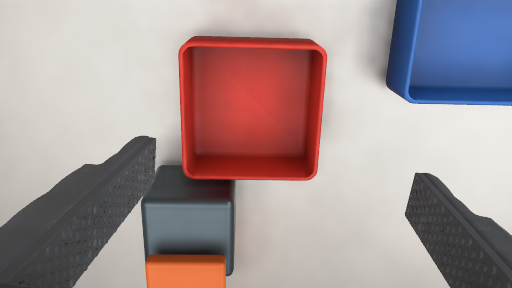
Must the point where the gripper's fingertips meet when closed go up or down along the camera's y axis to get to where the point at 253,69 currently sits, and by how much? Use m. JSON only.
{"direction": "up", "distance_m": 0.068}

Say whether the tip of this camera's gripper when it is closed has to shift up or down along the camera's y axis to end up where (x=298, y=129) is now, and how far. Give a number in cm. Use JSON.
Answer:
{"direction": "up", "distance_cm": 2.7}

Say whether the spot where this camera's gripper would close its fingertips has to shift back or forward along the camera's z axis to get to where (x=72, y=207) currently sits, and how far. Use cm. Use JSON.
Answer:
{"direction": "back", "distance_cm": 7.9}

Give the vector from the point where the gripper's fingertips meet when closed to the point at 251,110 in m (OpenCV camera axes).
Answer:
(-0.016, -0.041, 0.090)

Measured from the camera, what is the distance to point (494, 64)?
290 millimetres

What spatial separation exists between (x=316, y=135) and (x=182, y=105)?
8.8 centimetres

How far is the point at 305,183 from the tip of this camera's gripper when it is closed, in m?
0.118

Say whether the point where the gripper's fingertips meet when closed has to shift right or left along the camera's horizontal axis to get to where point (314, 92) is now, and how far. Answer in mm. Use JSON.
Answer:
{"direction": "right", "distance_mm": 26}

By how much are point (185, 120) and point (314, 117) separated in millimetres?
85

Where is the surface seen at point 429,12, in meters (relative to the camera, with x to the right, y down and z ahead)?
(0.117, -0.089, 0.276)

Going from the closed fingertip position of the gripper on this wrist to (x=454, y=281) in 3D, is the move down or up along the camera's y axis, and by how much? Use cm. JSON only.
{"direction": "down", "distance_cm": 3.3}

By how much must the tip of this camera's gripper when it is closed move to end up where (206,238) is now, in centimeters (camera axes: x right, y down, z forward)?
(-4.5, 4.5, 6.0)

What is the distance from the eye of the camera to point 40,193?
31.9cm

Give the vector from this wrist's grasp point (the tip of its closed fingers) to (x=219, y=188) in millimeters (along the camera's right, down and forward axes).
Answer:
(-37, 13, 67)

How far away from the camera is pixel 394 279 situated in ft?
1.168

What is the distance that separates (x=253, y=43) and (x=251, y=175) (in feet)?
0.285

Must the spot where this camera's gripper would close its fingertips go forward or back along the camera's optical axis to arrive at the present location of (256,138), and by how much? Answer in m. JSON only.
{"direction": "forward", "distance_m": 0.097}

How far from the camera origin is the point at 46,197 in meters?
0.131

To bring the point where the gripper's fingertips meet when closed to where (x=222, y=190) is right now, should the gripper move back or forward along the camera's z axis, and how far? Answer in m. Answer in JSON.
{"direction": "forward", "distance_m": 0.065}

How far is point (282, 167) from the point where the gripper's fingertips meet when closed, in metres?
0.083
